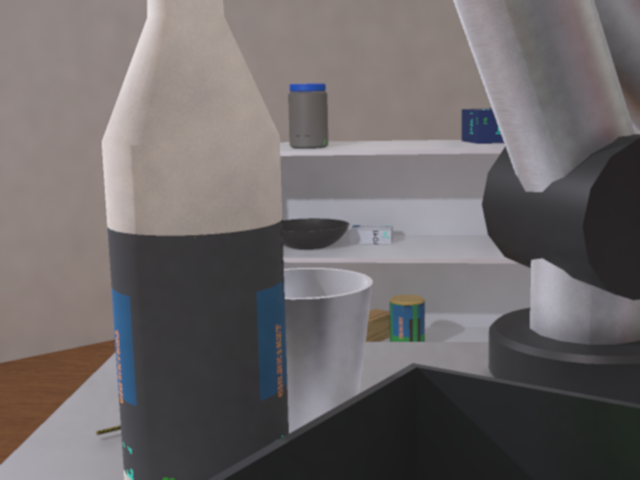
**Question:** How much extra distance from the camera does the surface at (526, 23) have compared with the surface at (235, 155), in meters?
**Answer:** 0.17 metres

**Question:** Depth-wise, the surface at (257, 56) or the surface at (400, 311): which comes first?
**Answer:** The surface at (400, 311)

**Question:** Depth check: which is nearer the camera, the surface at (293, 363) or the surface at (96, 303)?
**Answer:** The surface at (293, 363)

